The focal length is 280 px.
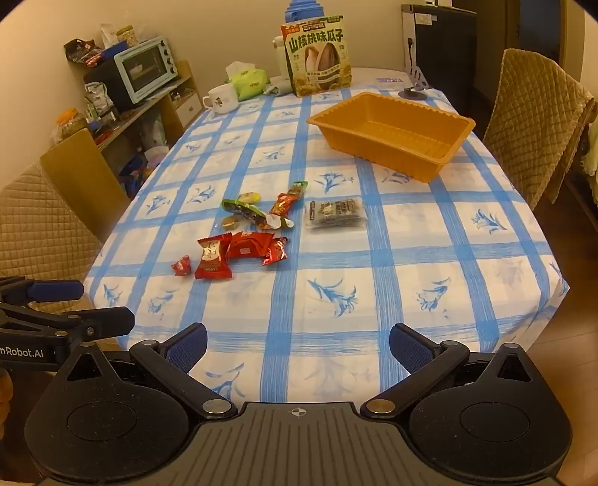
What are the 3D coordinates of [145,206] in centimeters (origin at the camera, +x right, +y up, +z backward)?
(-32.3, 11.2, -52.4)

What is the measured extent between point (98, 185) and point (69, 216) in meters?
0.175

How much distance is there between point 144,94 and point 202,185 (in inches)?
41.26

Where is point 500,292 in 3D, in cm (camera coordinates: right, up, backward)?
(25.0, -4.1, -27.8)

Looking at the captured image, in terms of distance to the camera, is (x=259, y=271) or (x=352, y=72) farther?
(x=352, y=72)

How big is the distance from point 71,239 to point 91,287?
2.312 ft

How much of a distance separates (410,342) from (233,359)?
231mm

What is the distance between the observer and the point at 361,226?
380 millimetres

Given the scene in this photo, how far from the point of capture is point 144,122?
49.01 inches

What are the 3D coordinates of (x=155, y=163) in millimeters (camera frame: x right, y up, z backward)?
(-707, 474, -1210)

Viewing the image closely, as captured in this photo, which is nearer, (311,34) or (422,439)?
(422,439)

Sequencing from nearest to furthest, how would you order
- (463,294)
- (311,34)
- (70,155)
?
(463,294) → (311,34) → (70,155)

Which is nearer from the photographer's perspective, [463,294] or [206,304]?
[463,294]

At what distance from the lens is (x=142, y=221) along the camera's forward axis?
492 mm

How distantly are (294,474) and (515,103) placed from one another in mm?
1156

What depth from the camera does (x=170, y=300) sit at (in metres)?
0.356

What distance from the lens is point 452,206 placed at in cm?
37.6

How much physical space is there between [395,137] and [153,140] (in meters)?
1.306

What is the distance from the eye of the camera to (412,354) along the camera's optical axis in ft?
0.344

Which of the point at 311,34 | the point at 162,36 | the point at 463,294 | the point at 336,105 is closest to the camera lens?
the point at 463,294

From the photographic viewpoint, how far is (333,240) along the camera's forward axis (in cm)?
37.3

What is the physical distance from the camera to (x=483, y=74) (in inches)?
80.85

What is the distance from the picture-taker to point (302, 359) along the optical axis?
0.280 meters
